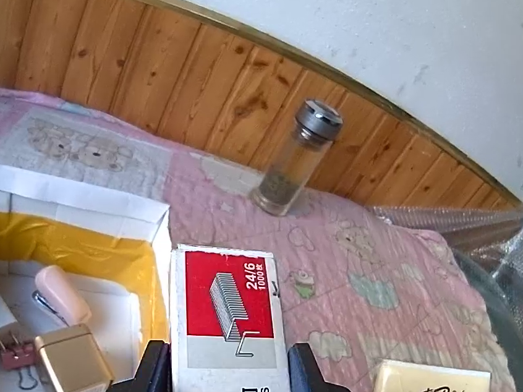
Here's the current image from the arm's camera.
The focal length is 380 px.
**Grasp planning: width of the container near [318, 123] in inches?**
2.4

